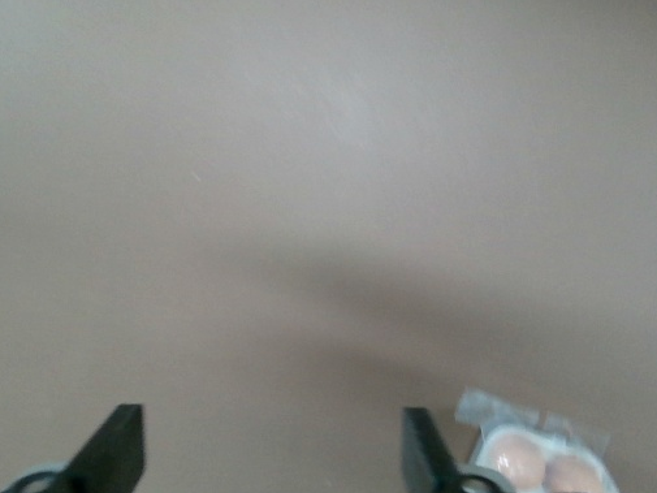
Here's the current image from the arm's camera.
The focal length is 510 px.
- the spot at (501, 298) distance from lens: 17.4 inches
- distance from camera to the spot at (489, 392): 17.9 inches
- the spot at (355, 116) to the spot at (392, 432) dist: 11.3 inches
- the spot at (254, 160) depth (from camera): 17.3 inches
